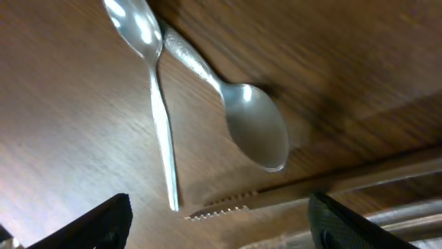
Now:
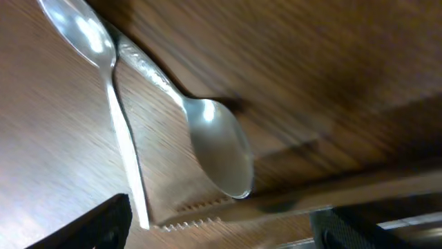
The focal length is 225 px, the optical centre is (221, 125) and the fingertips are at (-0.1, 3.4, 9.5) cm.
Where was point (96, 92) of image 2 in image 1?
[139, 80]
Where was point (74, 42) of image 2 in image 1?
[127, 34]
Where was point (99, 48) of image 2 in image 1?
[148, 39]
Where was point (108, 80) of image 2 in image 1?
[151, 69]
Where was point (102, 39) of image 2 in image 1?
[152, 31]
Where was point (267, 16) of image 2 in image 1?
[303, 8]
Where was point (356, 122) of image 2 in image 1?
[386, 107]
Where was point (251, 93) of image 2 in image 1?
[285, 78]
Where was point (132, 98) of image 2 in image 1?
[173, 85]
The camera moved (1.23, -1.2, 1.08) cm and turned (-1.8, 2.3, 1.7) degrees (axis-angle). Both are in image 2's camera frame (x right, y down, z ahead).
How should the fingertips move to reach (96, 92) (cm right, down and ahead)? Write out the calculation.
Same point in image 1: (139, 80)
Lens distortion: small
Corrected for the turn = (139, 80) rotated by (1.8, -2.3, -1.7) degrees = (127, 74)
Shift in x = 127 − 96 = 31 px
Pixels from centre = 127 − 221 = -94 px
Depth = (focal length × move right − pixels from centre × move ahead) ÷ shift = (225 × 1.23 − (-94) × 1.08) ÷ 31 = (276.75 − (-101.52)) ÷ 31 = 378.27 ÷ 31 = 12.2 cm
Right of the camera = (x − centre x) × depth ÷ focal length = (96 − 221) × 12.2 ÷ 225 = -6.8 cm
Down from the camera = (y − centre y) × depth ÷ focal length = (92 − 125) × 12.2 ÷ 225 = -1.8 cm
Offset = (right, down, depth) − fingertips = (-6.8, -1.8, 12.2) − (-0.1, 3.4, 9.5) = (-6.7, -5.2, 2.7) cm
Would the fingertips close on that exact spot? no
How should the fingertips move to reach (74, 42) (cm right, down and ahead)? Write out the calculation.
Same point in image 1: (127, 34)
Lens distortion: small
Corrected for the turn = (127, 34) rotated by (1.8, -2.3, -1.7) degrees = (112, 27)
Shift in x = 112 − 74 = 38 px
Pixels from centre = 112 − 221 = -109 px
Depth = (focal length × move right − pixels from centre × move ahead) ÷ shift = (225 × 1.23 − (-109) × 1.08) ÷ 38 = (276.75 − (-117.72)) ÷ 38 = 394.47 ÷ 38 = 10.4 cm
Right of the camera = (x − centre x) × depth ÷ focal length = (74 − 221) × 10.4 ÷ 225 = -6.8 cm
Down from the camera = (y − centre y) × depth ÷ focal length = (42 − 125) × 10.4 ÷ 225 = -3.8 cm
Offset = (right, down, depth) − fingertips = (-6.8, -3.8, 10.4) − (-0.1, 3.4, 9.5) = (-6.7, -7.2, 0.9) cm
Would the fingertips close on that exact spot? no
